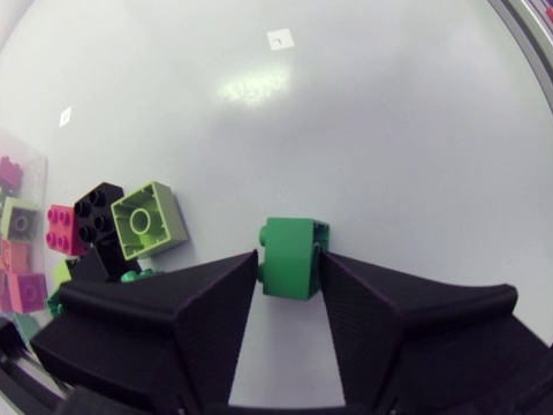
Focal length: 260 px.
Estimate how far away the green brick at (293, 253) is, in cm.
10.4
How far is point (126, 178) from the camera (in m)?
0.145
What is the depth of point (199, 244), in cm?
13.3
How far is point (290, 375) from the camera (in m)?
0.116
